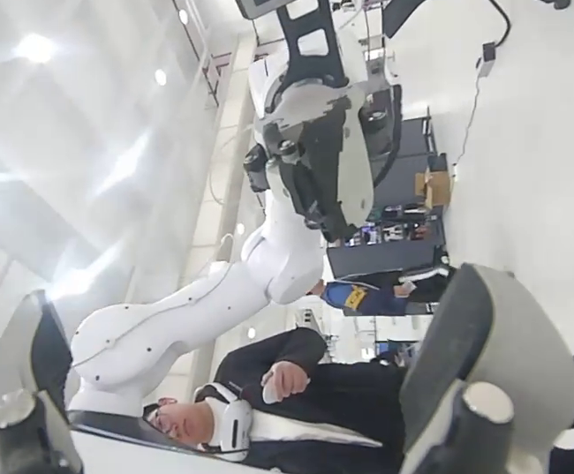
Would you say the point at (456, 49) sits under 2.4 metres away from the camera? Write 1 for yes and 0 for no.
0
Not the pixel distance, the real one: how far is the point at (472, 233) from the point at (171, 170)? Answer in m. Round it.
Approximately 4.2 metres
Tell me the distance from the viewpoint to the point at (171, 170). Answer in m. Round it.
Approximately 6.0 metres
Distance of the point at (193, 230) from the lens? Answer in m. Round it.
Approximately 6.4 metres
